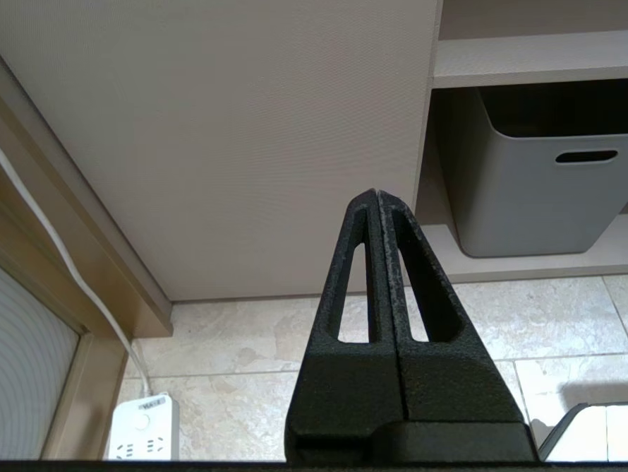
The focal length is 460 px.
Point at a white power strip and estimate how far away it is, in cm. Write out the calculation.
Location: (144, 439)
Endpoints: (111, 427), (178, 427)
Size in pixels = 178 − 111 = 67 px
True size ≈ 10.0 cm
Distance = focal length × true size ÷ size in pixels = 460 × 10.0 ÷ 67 = 68.7 cm
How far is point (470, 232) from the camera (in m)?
0.776
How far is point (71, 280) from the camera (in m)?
0.629
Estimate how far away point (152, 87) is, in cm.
46.1
